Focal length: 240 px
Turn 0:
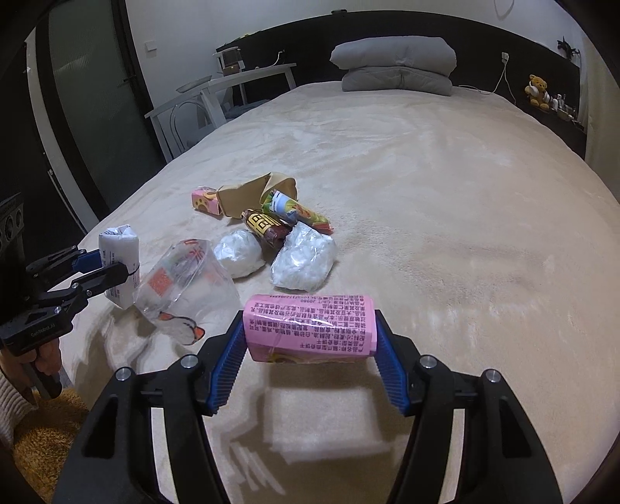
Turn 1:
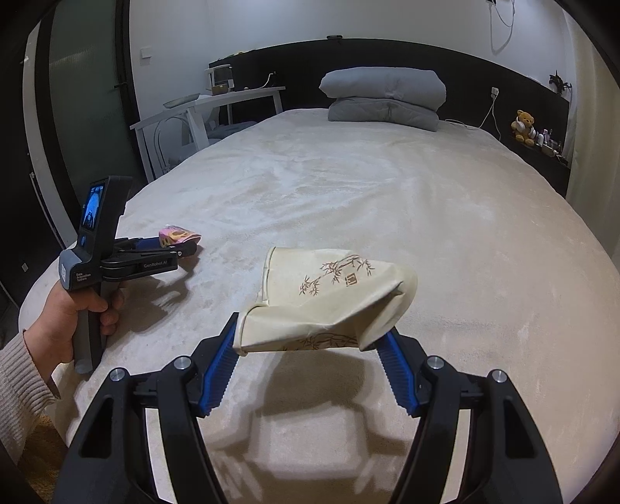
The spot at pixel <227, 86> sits 106.9 cm from the camera.
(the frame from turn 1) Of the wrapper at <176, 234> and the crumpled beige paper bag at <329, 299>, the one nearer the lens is the crumpled beige paper bag.
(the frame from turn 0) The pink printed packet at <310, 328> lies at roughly 9.9 cm from the camera.
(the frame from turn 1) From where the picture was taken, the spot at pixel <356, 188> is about 41.2 cm away.
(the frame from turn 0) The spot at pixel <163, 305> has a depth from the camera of 12.2 cm.
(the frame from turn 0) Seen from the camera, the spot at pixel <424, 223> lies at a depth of 22.7 cm.
